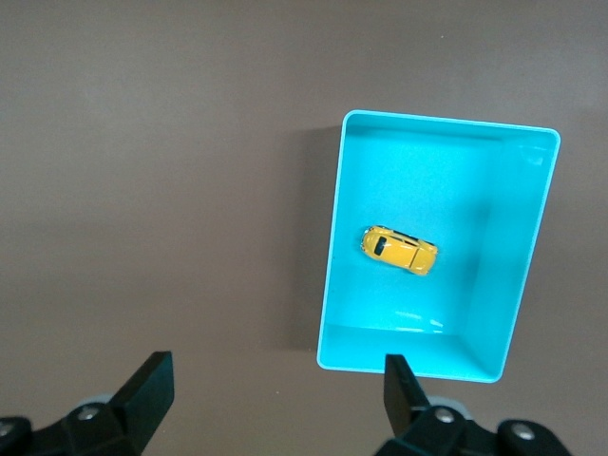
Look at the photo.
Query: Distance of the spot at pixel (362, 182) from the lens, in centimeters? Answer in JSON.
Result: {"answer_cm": 51.2}
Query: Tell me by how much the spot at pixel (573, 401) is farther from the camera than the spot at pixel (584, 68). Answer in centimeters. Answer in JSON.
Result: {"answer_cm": 11.4}
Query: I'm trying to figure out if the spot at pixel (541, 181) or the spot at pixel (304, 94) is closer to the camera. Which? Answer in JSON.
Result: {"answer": "spot at pixel (541, 181)"}
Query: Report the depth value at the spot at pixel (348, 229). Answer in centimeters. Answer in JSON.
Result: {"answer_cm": 52.9}
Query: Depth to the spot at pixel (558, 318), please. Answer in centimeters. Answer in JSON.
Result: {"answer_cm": 55.4}
